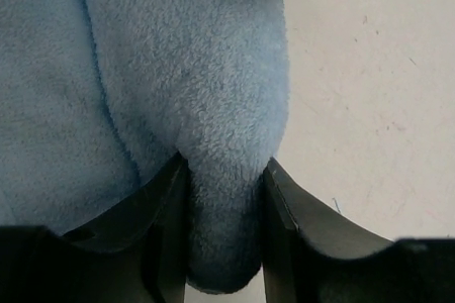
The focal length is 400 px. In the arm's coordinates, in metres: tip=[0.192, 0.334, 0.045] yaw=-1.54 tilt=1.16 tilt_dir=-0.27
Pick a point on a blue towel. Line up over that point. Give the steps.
Blue towel: at (91, 30)
Spot straight below the gripper: (180, 167)
Offset right in the image ≈ -0.049 m
Offset up in the image ≈ 0.047 m
Image right, in the arm's axes = (cos(yaw), sin(yaw)) = (cos(-1.54), sin(-1.54)) = (0.031, -1.000)
Image up, in the arm's axes = (-sin(yaw), cos(yaw)) = (1.000, 0.031)
Move = offset right × image right + offset up × image up = -0.049 × (0.031, -1.000) + 0.047 × (1.000, 0.031) = (0.045, 0.050) m
Target = tip + move = (0.192, 0.334) + (0.045, 0.050) = (0.237, 0.384) m
Length of the move = √(0.045² + 0.050²) = 0.067 m
Already lined up (within 0.02 m)? 0.067 ≥ 0.02, so no
